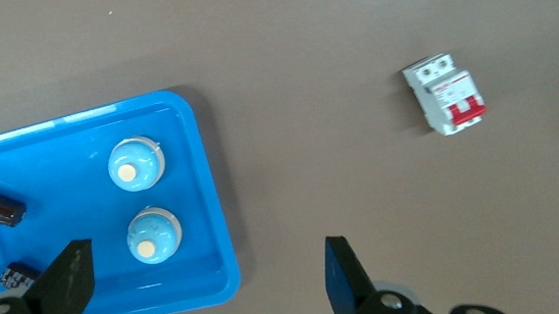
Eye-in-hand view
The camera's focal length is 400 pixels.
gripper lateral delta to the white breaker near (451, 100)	right: 22.0 cm
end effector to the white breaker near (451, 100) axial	21.5 cm
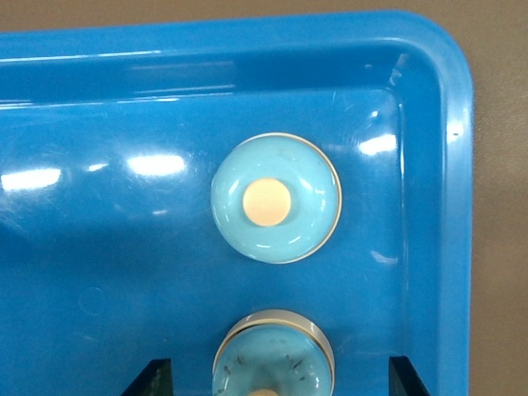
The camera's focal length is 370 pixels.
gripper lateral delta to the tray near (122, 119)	left: 8.5 cm
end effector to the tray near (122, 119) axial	4.2 cm
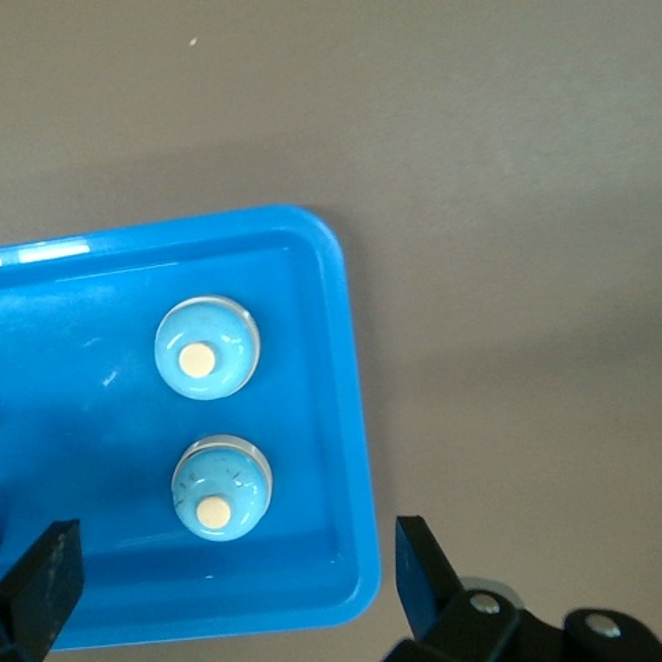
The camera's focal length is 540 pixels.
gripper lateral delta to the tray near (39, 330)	left: 13.8 cm
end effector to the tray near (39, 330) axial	18.7 cm
